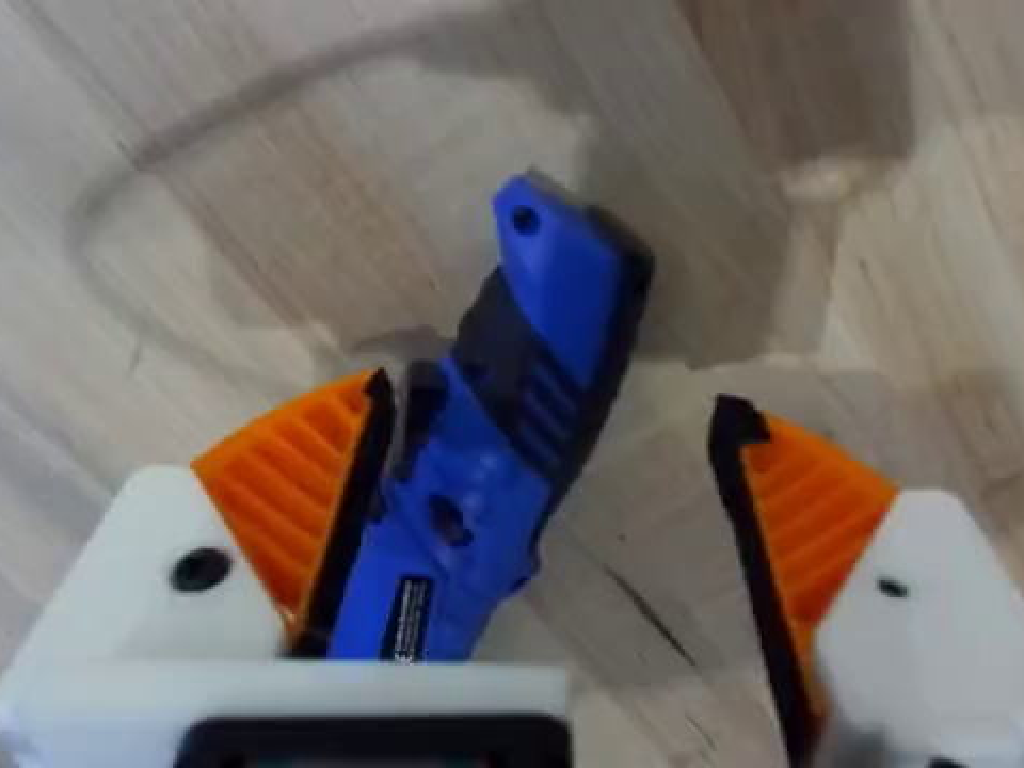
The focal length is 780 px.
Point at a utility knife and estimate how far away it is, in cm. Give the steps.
Pixel: (487, 446)
Endpoints: (408, 404), (570, 481)
Size in pixels = sqrt((570 - 408)^2 + (481 - 404)^2) = 179 px
Real size ≈ 4.9 cm
Distance from the camera = focal length * real size / size in pixels = 780 * 4.9 / 179 = 21.4 cm
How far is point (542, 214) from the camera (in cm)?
18.0
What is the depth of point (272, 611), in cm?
14.0
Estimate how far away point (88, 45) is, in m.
0.196
